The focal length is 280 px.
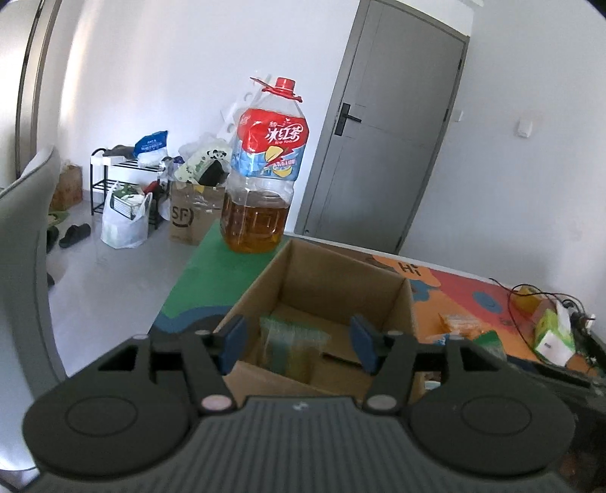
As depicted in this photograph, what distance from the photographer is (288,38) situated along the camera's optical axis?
1.47m

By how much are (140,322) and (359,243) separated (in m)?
1.69

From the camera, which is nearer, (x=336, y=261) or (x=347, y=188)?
(x=336, y=261)

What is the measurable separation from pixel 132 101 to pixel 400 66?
1941 millimetres

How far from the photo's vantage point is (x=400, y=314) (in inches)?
11.67

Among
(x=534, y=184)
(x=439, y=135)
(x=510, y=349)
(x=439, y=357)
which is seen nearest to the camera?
(x=439, y=357)

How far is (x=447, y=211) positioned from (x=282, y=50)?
1532 millimetres

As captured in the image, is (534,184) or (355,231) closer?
(534,184)

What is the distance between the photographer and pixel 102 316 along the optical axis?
108.7 centimetres

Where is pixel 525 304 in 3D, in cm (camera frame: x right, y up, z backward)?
(61.6, -13.9, -57.3)

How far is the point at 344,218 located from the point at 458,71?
1.51 meters

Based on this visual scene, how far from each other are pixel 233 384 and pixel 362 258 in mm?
460

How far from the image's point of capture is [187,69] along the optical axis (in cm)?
152.0

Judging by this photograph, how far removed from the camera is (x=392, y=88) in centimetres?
164.7

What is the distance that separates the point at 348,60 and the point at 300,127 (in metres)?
1.62

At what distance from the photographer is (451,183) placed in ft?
5.42

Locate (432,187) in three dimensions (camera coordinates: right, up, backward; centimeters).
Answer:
(98.7, 48.2, -188.5)

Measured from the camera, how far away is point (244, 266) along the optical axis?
44.8 centimetres

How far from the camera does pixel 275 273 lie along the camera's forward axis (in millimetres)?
314

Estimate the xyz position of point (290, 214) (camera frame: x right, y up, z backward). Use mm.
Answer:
(-68, 283, -2078)

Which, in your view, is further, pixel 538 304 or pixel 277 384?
pixel 538 304

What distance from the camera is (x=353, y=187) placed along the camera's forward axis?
2007 mm

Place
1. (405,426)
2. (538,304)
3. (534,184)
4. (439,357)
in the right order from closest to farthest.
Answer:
(405,426) < (439,357) < (538,304) < (534,184)
